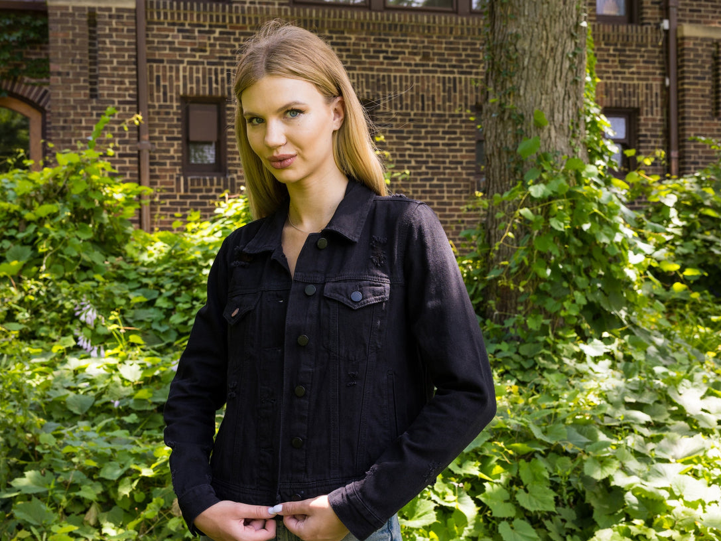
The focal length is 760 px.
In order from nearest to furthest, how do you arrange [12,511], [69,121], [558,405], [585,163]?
1. [12,511]
2. [558,405]
3. [585,163]
4. [69,121]

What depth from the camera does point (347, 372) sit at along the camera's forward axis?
4.90 ft

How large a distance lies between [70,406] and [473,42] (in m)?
9.25

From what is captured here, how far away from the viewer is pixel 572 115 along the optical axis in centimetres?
472

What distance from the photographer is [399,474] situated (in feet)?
4.58

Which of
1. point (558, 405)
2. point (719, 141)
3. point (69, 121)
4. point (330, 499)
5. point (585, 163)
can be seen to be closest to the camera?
point (330, 499)

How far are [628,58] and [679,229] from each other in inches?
235

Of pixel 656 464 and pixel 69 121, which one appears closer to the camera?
pixel 656 464

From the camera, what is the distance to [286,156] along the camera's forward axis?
157cm

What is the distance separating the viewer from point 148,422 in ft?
12.3

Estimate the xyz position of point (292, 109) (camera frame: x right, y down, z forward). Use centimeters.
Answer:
(-14, -33, 156)

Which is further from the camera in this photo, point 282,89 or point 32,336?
point 32,336

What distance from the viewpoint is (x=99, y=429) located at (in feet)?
11.5

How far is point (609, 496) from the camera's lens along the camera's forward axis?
329cm

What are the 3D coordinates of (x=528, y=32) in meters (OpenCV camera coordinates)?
(1.03, -1.46, 4.71)

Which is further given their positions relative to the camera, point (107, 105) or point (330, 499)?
point (107, 105)

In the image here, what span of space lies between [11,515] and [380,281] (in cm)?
244

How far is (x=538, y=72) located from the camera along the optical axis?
4693mm

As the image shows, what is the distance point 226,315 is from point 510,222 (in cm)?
315

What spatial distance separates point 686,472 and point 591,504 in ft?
1.51

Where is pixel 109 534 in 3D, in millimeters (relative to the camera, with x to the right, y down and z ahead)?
(-984, 1036, 2972)

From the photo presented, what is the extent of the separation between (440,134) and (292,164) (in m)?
9.87

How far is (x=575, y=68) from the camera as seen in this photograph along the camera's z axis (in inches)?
186
